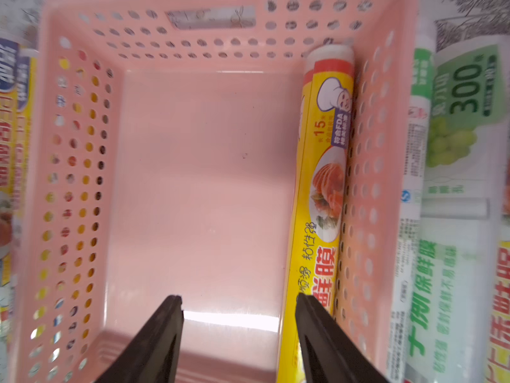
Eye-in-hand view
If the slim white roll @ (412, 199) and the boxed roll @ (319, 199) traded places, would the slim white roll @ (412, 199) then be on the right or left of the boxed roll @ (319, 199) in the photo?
Left
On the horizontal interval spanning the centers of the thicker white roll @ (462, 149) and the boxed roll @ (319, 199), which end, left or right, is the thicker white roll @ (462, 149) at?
Right
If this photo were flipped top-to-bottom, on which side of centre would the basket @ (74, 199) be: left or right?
Left
